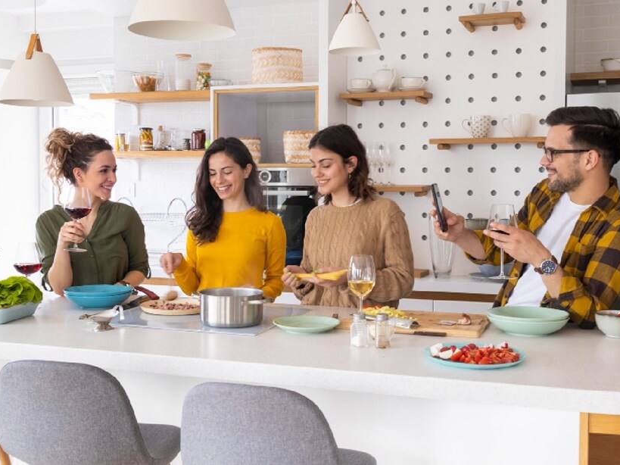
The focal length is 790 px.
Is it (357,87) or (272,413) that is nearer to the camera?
(272,413)

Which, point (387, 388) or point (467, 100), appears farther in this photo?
point (467, 100)

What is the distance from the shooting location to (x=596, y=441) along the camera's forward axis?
2.20m

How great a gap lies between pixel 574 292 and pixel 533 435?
0.54m

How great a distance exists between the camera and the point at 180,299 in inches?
109

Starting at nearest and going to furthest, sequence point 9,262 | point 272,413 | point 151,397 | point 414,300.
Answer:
point 272,413 → point 151,397 → point 414,300 → point 9,262

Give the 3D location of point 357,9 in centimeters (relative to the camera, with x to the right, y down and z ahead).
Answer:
(22, -102, 357)

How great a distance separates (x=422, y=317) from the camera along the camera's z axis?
8.11ft

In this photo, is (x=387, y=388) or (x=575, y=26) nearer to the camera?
(x=387, y=388)

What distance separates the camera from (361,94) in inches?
186

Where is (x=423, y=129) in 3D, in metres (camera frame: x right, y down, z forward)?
(0.70, -0.64, 4.86)

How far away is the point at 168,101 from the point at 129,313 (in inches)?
126

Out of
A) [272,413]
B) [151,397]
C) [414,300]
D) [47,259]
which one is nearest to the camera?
[272,413]

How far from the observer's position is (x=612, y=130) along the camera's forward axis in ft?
8.57

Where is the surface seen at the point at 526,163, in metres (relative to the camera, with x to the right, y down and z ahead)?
(1.28, -0.41, 4.65)

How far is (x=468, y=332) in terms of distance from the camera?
2245 millimetres

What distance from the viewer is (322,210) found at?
320 cm

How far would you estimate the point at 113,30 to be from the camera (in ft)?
19.7

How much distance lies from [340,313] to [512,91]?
2.54 meters

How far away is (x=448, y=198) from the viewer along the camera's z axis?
4846 mm

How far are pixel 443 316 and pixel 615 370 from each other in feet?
2.26

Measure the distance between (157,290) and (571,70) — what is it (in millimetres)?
2870

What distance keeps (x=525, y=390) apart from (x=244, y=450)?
641mm
